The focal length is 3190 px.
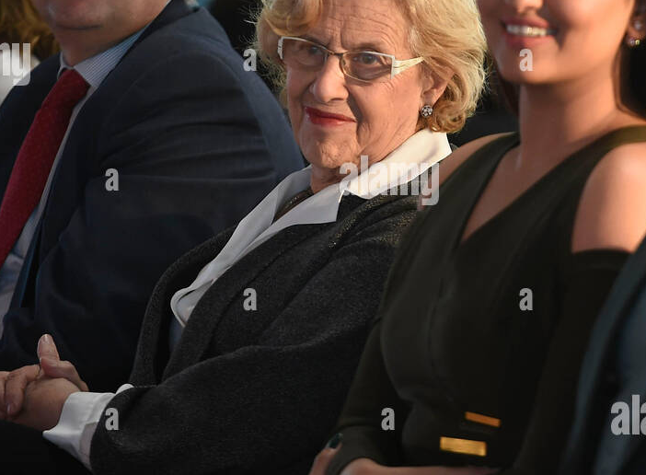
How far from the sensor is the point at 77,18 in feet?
19.0

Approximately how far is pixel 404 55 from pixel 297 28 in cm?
17

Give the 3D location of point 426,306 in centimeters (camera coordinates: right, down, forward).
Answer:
(13, 8, 391)

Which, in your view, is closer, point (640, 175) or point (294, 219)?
point (640, 175)

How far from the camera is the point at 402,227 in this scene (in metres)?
4.55

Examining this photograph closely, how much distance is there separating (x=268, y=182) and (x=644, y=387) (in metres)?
2.16

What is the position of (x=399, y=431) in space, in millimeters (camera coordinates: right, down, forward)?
(99, 250, 4121)

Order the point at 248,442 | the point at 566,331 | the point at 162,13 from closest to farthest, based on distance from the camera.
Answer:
the point at 566,331 < the point at 248,442 < the point at 162,13

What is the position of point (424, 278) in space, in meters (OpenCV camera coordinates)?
(0.13, 0.05, 3.99)

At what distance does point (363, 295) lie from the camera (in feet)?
14.6

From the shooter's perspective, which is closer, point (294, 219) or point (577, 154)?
point (577, 154)

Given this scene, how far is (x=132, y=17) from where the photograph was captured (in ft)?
19.3

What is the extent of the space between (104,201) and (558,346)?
1847 millimetres

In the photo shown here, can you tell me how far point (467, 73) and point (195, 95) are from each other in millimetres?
761

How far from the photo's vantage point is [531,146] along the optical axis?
3.89 metres

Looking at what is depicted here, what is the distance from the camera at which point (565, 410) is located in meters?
3.57

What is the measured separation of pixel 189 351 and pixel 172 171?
29.9 inches

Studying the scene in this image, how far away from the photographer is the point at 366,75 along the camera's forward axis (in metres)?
4.77

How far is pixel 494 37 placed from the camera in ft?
12.7

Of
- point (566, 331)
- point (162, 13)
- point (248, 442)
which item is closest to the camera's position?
point (566, 331)

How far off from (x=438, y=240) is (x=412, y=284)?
66 mm

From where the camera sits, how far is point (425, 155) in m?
4.79

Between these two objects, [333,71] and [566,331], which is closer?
[566,331]
